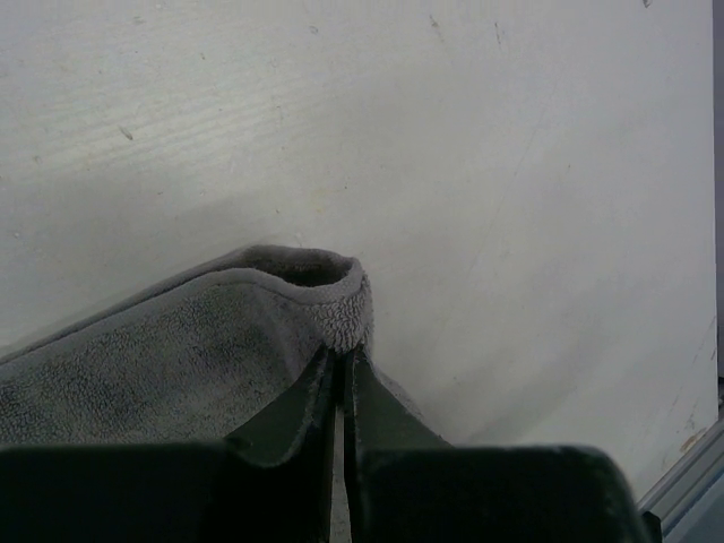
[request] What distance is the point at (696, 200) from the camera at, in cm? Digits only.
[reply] 37.1
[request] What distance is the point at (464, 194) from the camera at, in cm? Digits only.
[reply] 24.8
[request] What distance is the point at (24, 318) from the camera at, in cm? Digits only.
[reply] 15.9
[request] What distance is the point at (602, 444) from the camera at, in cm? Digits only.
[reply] 36.6
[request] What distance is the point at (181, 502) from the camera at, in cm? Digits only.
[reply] 3.1
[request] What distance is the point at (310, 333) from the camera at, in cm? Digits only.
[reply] 14.5
